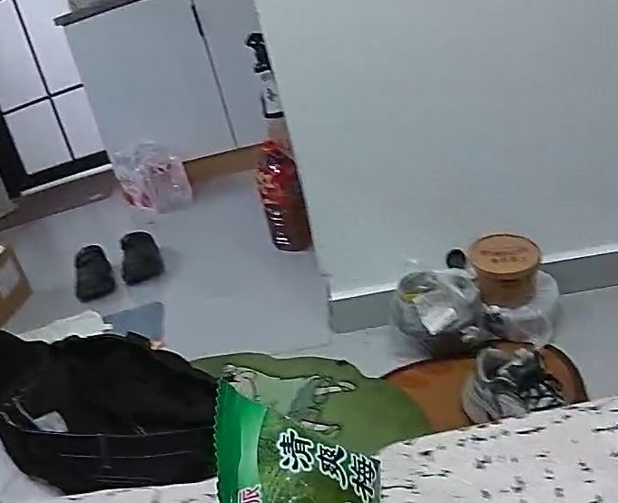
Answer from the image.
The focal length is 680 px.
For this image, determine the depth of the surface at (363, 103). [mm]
approximately 1267 mm
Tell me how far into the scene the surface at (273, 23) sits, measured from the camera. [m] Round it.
approximately 1.21 m
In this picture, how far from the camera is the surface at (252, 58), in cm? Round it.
approximately 237 cm
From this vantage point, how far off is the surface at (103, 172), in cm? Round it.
approximately 300 cm
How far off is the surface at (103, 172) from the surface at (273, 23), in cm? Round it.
approximately 200 cm
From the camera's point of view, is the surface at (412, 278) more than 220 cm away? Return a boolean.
false
